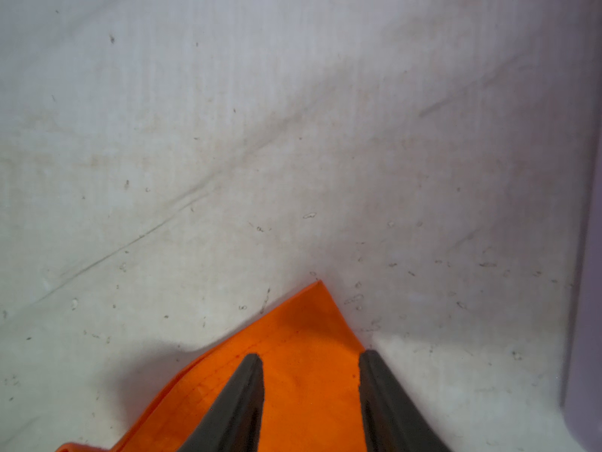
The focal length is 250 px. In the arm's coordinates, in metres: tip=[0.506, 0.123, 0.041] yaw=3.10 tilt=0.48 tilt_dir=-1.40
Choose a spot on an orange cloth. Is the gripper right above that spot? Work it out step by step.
Orange cloth: at (304, 342)
Spot straight below the gripper: (315, 344)
Error right in the image ≈ -0.005 m
Error up in the image ≈ 0.001 m
Image right, in the arm's axes = (cos(yaw), sin(yaw)) = (cos(3.10), sin(3.10)) = (-0.999, 0.042)
Image up, in the arm's axes = (-sin(yaw), cos(yaw)) = (-0.042, -0.999)
Move = error right · image right + error up · image up = -0.005 · (-0.999, 0.042) + 0.001 · (-0.042, -0.999) = (0.005, -0.001) m
New position = tip + move = (0.506, 0.123) + (0.005, -0.001) = (0.511, 0.122) m
Distance to move = √(0.005² + (-0.001)²) = 0.005 m
Lined up (within 0.02 m)? 0.005 < 0.02, so yes
